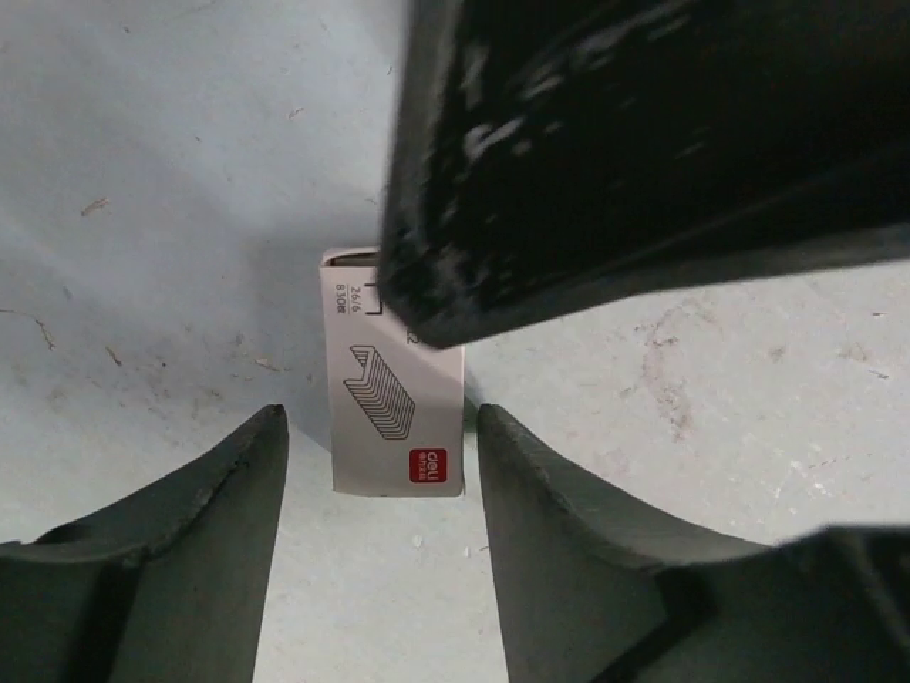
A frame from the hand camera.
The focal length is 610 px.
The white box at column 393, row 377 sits 0.02 m from the gripper's fingertips.
